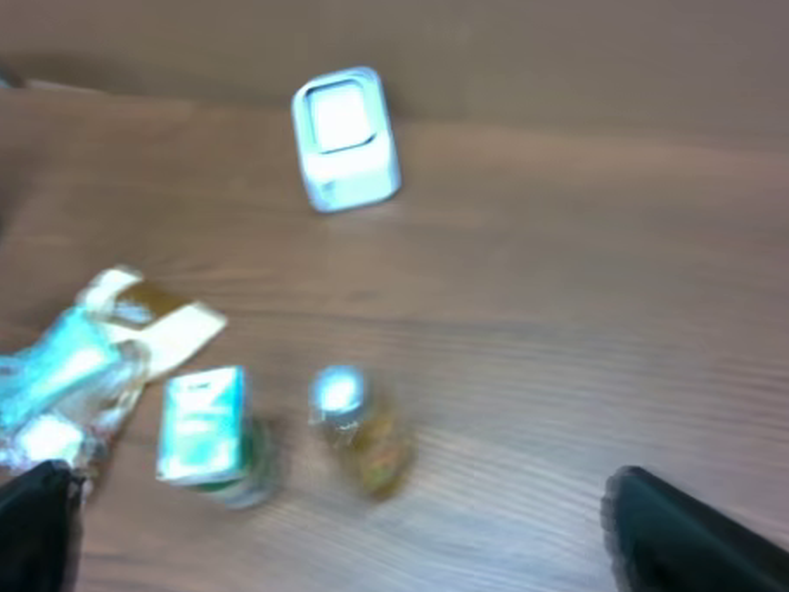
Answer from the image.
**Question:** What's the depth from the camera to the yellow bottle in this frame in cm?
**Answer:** 33.8

